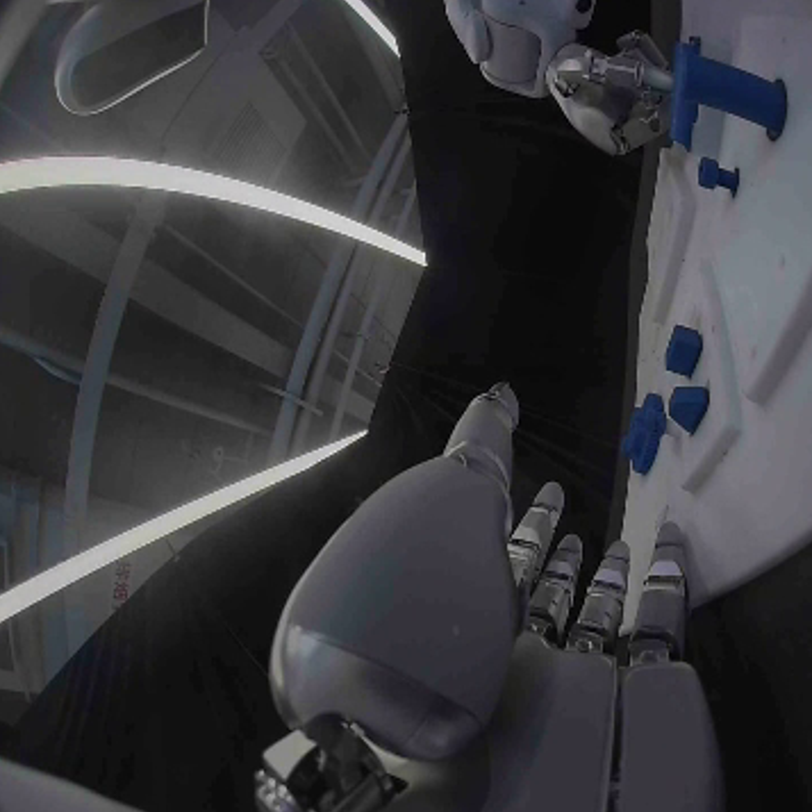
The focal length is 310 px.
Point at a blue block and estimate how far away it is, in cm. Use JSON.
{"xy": [688, 406], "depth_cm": 12.1}
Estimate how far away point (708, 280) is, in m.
0.13
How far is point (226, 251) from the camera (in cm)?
165.0
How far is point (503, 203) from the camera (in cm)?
128.7
